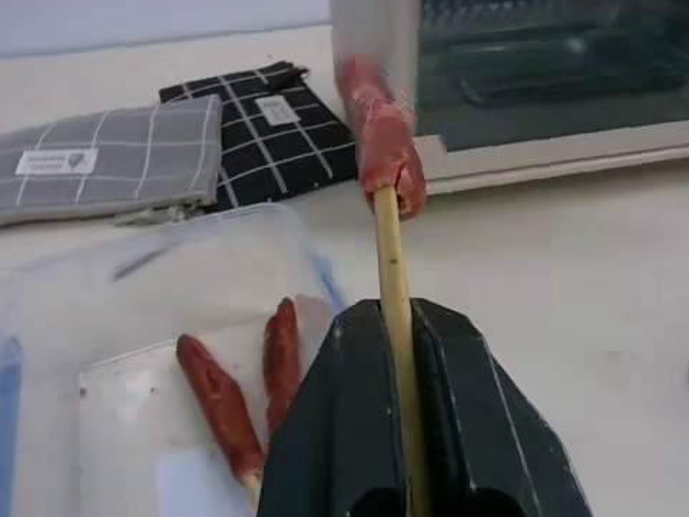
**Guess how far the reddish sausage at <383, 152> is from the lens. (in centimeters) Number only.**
11.9

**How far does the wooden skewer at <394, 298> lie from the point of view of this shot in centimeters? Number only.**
8.9

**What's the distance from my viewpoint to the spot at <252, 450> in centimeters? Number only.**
23.1

